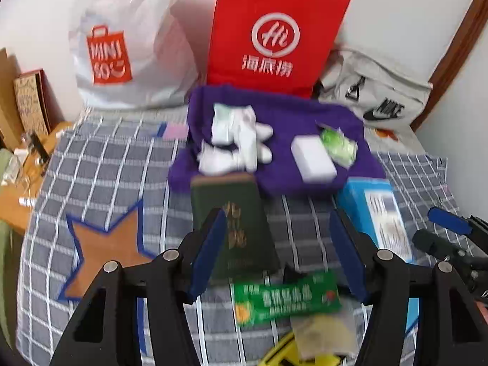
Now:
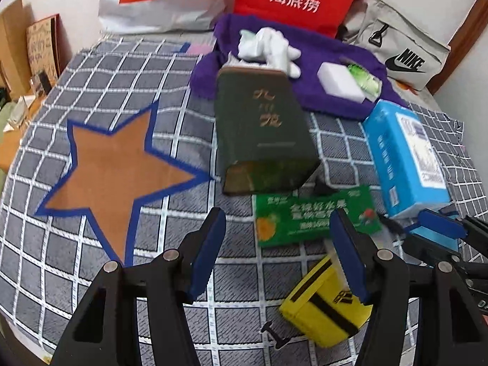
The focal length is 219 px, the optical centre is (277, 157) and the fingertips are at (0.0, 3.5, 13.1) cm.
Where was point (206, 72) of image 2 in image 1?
[181, 174]
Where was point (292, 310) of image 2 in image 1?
out of view
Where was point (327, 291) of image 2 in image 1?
[292, 356]
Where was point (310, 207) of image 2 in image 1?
[279, 294]
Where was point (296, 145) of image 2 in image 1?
[260, 262]
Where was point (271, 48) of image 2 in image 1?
[240, 141]
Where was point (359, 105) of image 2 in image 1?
[330, 184]
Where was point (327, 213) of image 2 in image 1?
[292, 297]
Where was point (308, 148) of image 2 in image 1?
[271, 261]
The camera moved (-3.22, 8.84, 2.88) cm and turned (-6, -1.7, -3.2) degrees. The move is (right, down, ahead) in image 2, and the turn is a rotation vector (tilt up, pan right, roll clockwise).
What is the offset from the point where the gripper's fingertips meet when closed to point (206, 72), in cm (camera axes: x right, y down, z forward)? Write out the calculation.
Match in image 1: (181, 174)
Lens distortion: too large to triangulate
Estimated depth ≈ 23.5 cm
Right of the camera ≈ -8.5 cm
Down from the camera ≈ -10.1 cm
From the fingertips = (right, down, depth) − fingertips = (-8.5, -10.1, 23.5) − (0.0, 3.5, 13.1) = (-8.5, -13.6, 10.4) cm
Between the fingers? no
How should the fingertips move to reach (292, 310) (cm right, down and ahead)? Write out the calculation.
Match in image 1: out of view, so can't triangulate
Estimated depth ≈ 14.5 cm
Right of the camera ≈ 1.2 cm
Down from the camera ≈ 12.5 cm
From the fingertips = (right, down, depth) − fingertips = (1.2, 12.5, 14.5) − (0.0, 3.5, 13.1) = (1.2, 9.0, 1.4) cm
Between the fingers? no
